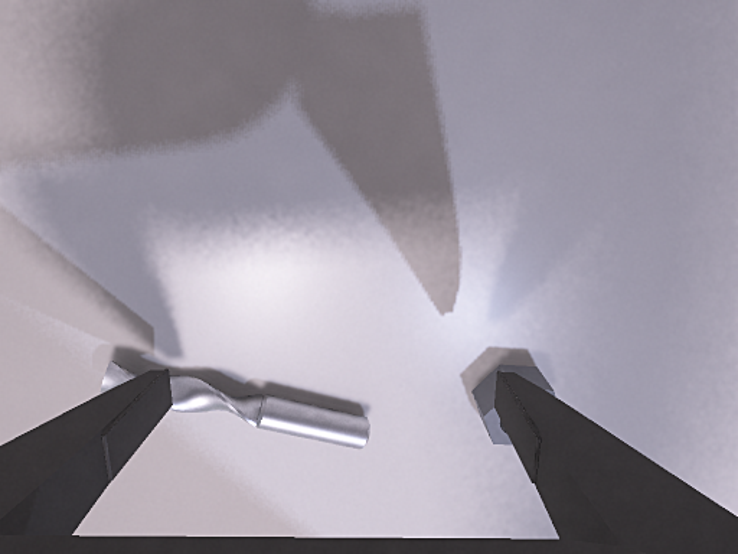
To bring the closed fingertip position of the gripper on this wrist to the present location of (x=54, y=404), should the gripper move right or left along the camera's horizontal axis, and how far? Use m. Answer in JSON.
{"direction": "left", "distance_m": 0.093}

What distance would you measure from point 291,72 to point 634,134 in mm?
99

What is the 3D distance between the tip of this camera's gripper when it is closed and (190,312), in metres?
0.050

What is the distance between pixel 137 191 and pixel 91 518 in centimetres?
13.5

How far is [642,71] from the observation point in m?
0.127

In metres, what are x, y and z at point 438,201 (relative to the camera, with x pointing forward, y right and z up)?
(0.137, 0.021, 0.022)

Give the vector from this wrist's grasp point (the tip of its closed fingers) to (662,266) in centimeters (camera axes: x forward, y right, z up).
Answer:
(1.8, 11.1, 3.7)

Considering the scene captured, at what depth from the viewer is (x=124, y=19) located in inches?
4.22

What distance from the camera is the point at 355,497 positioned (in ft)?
0.627

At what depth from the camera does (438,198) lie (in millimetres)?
137

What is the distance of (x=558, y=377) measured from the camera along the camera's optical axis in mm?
175

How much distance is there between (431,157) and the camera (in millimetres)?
131

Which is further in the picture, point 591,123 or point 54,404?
point 54,404

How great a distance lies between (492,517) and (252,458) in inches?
4.43

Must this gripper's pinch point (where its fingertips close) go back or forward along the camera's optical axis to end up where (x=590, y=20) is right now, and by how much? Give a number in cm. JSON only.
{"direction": "back", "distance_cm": 2.0}

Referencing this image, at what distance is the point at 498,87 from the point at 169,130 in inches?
3.43

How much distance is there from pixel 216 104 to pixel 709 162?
146mm

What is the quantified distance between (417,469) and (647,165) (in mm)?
138

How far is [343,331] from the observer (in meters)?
0.153

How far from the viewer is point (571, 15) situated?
11.9 cm

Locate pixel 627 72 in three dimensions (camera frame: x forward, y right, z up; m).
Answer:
(0.127, 0.071, 0.056)

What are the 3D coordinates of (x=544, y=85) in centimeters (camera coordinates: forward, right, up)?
(12.6, 4.8, 5.2)

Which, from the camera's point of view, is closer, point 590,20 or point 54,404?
point 590,20

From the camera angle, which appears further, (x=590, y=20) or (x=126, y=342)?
(x=126, y=342)

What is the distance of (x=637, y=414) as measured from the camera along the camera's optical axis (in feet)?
0.623
